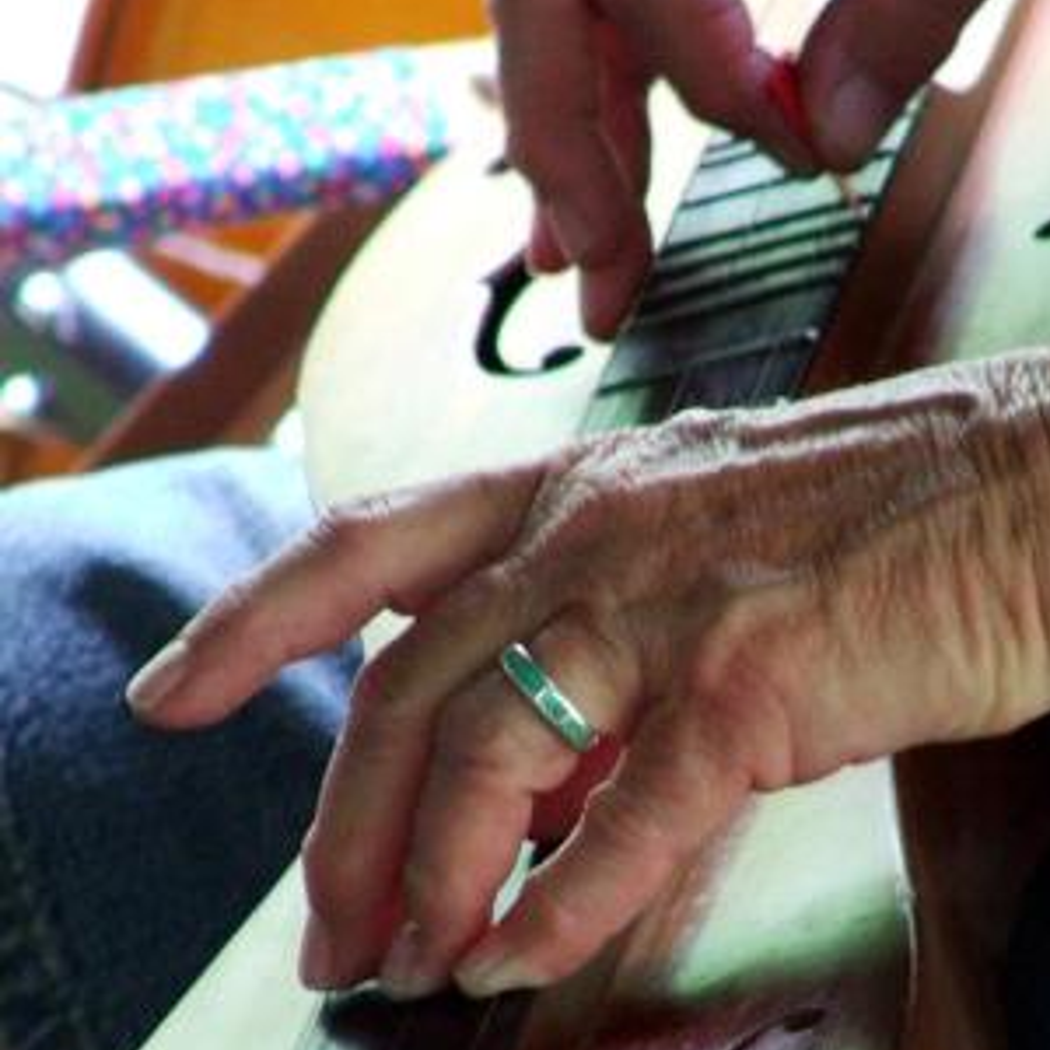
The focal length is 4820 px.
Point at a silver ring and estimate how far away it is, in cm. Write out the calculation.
Location: (547, 698)
Opposite edges: (505, 649), (589, 747)
Size in pixels = sqrt((589 - 505)^2 + (747 - 649)^2) = 129 px
Physical size ≈ 2.2 cm
Distance from the camera = focal length * physical size / size in pixels = 4820 * 2.2 / 129 = 82.2 cm
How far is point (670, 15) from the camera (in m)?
1.08
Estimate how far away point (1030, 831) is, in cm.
97.9
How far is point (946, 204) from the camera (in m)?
1.09
